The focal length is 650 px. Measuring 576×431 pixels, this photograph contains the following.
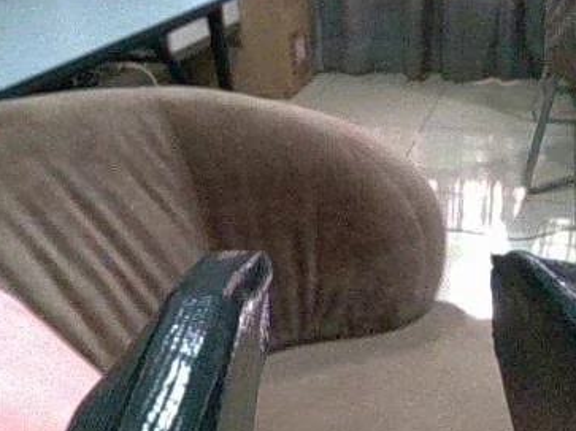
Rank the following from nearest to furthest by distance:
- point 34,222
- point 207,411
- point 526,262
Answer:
1. point 207,411
2. point 526,262
3. point 34,222

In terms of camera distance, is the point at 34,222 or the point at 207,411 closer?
the point at 207,411

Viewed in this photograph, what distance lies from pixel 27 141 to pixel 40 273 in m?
0.139

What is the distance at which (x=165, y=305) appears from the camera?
81 millimetres

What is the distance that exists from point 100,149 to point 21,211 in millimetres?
116

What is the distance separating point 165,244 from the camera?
718 millimetres

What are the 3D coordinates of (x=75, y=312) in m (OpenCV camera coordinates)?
(-0.198, 0.092, 0.620)

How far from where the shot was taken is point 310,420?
0.687 m

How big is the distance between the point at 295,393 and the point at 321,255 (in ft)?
0.542

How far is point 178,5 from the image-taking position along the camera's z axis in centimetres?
114.9

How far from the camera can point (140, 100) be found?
765 millimetres

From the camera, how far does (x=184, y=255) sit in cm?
73.2

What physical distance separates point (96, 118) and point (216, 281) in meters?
0.671

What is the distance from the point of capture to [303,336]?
824mm

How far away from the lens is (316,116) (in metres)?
0.812

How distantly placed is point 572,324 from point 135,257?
2.125 ft

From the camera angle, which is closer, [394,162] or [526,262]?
[526,262]

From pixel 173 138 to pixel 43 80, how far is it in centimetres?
21.3

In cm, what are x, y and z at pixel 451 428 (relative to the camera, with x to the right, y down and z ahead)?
(16.7, 21.7, 64.8)

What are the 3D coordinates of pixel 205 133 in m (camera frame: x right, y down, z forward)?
(-0.095, -0.095, 0.764)

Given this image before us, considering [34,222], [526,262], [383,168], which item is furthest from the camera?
[383,168]

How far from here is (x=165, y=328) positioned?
0.074m

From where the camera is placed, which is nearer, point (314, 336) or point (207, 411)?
point (207, 411)
